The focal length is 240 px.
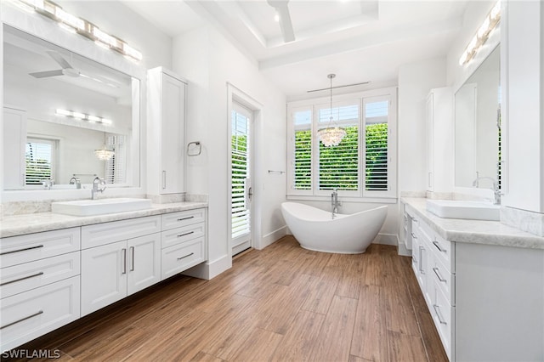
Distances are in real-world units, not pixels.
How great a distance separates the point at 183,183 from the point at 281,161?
2288 mm

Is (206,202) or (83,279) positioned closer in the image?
(83,279)

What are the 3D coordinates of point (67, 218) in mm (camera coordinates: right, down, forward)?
(-1370, 254, 1610)

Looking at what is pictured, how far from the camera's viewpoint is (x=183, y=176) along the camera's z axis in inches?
112

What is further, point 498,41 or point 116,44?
point 116,44

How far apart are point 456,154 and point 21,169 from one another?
4269mm

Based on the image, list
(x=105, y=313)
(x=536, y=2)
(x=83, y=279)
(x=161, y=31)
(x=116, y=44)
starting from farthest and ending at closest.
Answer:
(x=161, y=31) > (x=116, y=44) > (x=105, y=313) > (x=83, y=279) > (x=536, y=2)

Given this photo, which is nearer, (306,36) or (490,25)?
(490,25)

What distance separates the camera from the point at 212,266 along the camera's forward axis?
9.01 ft

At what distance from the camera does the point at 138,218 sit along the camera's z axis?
2004 mm

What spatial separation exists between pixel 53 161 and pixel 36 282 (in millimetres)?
1046

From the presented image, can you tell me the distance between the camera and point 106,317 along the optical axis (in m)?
1.95

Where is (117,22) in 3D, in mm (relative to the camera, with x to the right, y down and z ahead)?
(-1559, -1602, 2428)

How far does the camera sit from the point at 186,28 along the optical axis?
280 cm

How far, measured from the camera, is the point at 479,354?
4.23ft

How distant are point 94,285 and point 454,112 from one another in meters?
4.05

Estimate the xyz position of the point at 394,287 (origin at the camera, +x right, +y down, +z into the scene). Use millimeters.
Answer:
(1270, 1103, 2484)

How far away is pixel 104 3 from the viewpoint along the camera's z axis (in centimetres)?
229

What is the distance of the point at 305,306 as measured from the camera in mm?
2137

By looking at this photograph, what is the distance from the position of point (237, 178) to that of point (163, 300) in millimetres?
1765

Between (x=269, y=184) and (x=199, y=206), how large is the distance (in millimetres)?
1785

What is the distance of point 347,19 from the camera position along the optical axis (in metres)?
2.99

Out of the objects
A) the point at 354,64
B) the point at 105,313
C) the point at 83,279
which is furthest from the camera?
the point at 354,64
